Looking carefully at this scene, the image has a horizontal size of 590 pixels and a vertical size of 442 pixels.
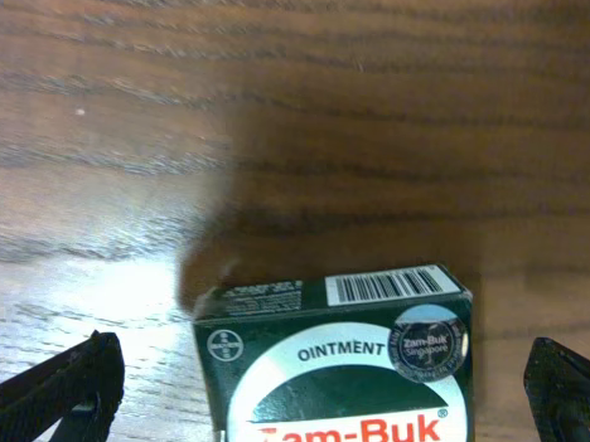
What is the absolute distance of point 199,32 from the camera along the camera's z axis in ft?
0.336

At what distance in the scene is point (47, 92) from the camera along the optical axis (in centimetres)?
10.8

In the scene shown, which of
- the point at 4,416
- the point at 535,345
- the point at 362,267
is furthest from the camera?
the point at 362,267

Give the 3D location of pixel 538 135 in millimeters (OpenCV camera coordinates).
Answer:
(64, -22, 102)

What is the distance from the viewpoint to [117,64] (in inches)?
4.15

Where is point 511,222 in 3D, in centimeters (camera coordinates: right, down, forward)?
(5.9, 0.0, 10.7)

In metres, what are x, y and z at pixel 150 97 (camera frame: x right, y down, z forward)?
(-0.037, -0.032, 0.107)

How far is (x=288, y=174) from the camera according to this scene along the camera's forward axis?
0.108 metres

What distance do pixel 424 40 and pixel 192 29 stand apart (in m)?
0.058

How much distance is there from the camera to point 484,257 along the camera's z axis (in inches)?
4.31

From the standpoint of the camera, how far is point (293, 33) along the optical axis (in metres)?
0.101

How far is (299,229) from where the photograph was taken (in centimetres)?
11.1

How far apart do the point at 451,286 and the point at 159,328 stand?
81 mm

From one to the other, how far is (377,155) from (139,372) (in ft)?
0.305

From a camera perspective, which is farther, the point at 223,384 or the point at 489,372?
the point at 489,372

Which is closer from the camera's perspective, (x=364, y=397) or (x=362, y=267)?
(x=364, y=397)

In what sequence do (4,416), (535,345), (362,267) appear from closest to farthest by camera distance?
(4,416)
(535,345)
(362,267)

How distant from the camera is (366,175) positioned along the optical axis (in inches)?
4.21

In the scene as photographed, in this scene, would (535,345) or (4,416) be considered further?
(535,345)

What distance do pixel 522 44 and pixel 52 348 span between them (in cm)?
15.3

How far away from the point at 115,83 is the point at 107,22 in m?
0.015

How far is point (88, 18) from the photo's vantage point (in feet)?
0.340
